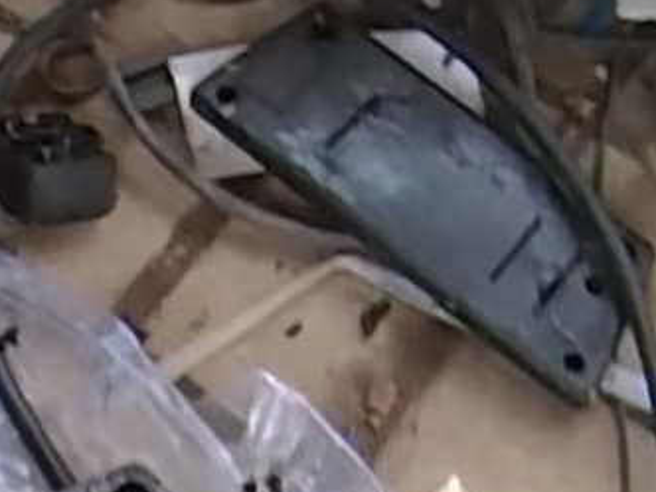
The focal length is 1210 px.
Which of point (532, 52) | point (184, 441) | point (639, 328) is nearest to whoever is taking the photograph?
point (184, 441)

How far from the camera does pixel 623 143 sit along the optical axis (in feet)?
1.663

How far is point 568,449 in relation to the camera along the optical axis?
1.480 ft

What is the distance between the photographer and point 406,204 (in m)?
0.458

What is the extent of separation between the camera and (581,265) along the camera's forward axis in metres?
0.452

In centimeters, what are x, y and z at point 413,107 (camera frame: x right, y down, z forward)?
(3.4, -5.5, 47.6)

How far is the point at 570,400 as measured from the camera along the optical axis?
0.441 metres

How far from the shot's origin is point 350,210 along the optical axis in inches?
18.20

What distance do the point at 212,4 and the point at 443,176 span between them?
138 mm

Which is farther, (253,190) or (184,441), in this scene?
(253,190)

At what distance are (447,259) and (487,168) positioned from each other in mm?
42

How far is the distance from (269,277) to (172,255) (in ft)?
0.127

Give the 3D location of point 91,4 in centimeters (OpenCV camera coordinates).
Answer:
(-9.4, -9.6, 48.2)

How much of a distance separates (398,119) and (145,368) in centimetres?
14.2

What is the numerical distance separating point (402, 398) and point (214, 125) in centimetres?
12.8

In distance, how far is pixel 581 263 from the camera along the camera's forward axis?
0.452m

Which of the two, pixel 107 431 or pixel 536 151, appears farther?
pixel 536 151

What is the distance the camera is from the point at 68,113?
1.608 feet

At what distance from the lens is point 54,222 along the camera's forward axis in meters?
0.459

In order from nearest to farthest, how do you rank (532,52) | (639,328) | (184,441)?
1. (184,441)
2. (639,328)
3. (532,52)

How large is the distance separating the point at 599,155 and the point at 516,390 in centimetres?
11.2

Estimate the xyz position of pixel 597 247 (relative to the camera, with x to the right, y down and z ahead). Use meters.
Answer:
(0.102, 0.001, 0.455)

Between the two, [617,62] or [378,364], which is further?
[617,62]
